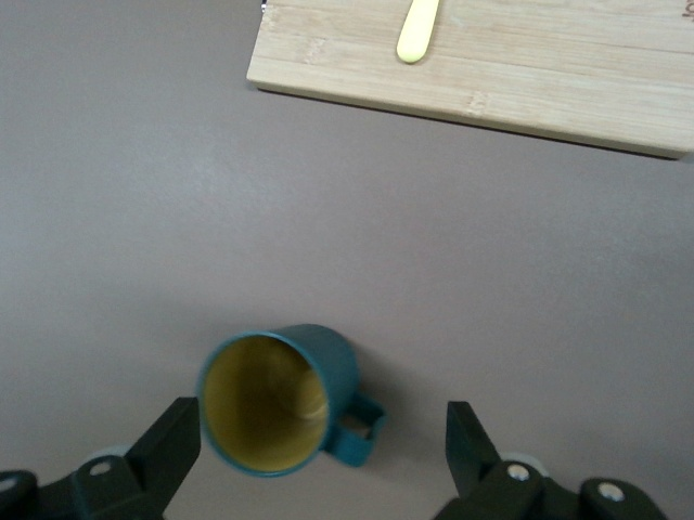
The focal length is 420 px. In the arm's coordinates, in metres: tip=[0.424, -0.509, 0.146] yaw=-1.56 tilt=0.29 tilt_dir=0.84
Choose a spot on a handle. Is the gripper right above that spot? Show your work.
Handle: pixel (415, 35)
Going straight down, the gripper lands at: (382, 367)
Offset right in the picture ~ 0.035 m
Offset up in the picture ~ 0.244 m
Picture right, in the arm's axes = (cos(yaw), sin(yaw)) = (cos(-1.56), sin(-1.56)) = (0.011, -1.000)
Picture up, in the arm's axes = (-sin(yaw), cos(yaw)) = (1.000, 0.011)
Move = offset right * picture right + offset up * picture up = 0.035 * (0.011, -1.000) + 0.244 * (1.000, 0.011) = (0.244, -0.032) m
New position = tip + move = (0.424, -0.509) + (0.244, -0.032) = (0.668, -0.541) m
Length of the move = sqrt(0.244**2 + (-0.032)**2) = 0.246 m
Lined up (within 0.02 m)? 0.246 >= 0.02, so no
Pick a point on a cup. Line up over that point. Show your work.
Cup: pixel (278, 394)
Going straight down, the gripper lands at: (382, 367)
Offset right in the picture ~ -0.080 m
Offset up in the picture ~ -0.020 m
Picture right, in the arm's axes = (cos(yaw), sin(yaw)) = (cos(-1.56), sin(-1.56)) = (0.011, -1.000)
Picture up, in the arm's axes = (-sin(yaw), cos(yaw)) = (1.000, 0.011)
Move = offset right * picture right + offset up * picture up = -0.080 * (0.011, -1.000) + (-0.020) * (1.000, 0.011) = (-0.021, 0.080) m
New position = tip + move = (0.424, -0.509) + (-0.021, 0.080) = (0.403, -0.429) m
Length of the move = sqrt((-0.021)**2 + 0.080**2) = 0.083 m
Lined up before the move (within 0.02 m)? 0.083 >= 0.02, so no
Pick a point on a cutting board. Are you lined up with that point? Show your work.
Cutting board: pixel (596, 73)
Going straight down, the gripper lands at: (382, 367)
Offset right in the picture ~ 0.156 m
Offset up in the picture ~ 0.202 m
Picture right, in the arm's axes = (cos(yaw), sin(yaw)) = (cos(-1.56), sin(-1.56)) = (0.011, -1.000)
Picture up, in the arm's axes = (-sin(yaw), cos(yaw)) = (1.000, 0.011)
Move = offset right * picture right + offset up * picture up = 0.156 * (0.011, -1.000) + 0.202 * (1.000, 0.011) = (0.204, -0.154) m
New position = tip + move = (0.424, -0.509) + (0.204, -0.154) = (0.628, -0.663) m
Length of the move = sqrt(0.204**2 + (-0.154)**2) = 0.256 m
Lined up (within 0.02 m)? 0.256 >= 0.02, so no
